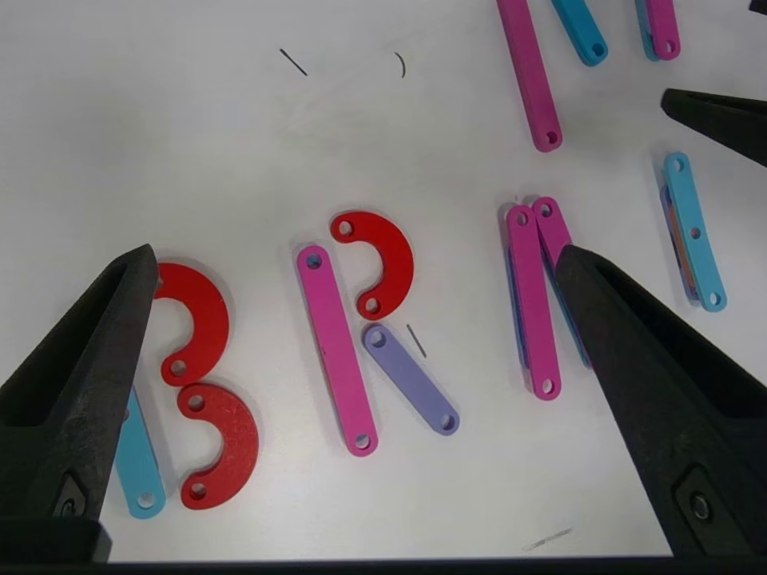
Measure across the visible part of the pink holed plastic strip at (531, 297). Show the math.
Physical span: about 13.1 cm
Endpoints: (518, 205), (547, 400)
Span in the image = sqrt((547 - 518)^2 + (400 - 205)^2) = 197 px
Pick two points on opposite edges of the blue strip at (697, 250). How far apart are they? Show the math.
Physical span: about 11.9 cm
Endpoints: (672, 153), (714, 310)
Span in the image = sqrt((714 - 672)^2 + (310 - 153)^2) = 163 px
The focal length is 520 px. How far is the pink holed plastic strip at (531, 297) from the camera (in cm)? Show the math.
Distance from the camera = focal length * physical span / span in the image = 520 * 13.1 / 197 = 34.6 cm
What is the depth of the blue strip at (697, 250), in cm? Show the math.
Distance from the camera = focal length * physical span / span in the image = 520 * 11.9 / 163 = 38.0 cm
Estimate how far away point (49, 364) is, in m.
0.09
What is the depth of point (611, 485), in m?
0.36
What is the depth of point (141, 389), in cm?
29.3
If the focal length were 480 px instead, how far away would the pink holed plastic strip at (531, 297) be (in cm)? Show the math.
Distance from the camera = focal length * physical span / span in the image = 480 * 13.1 / 197 = 31.9 cm
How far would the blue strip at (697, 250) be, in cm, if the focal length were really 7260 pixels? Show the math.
Distance from the camera = focal length * physical span / span in the image = 7260 * 11.9 / 163 = 530.0 cm
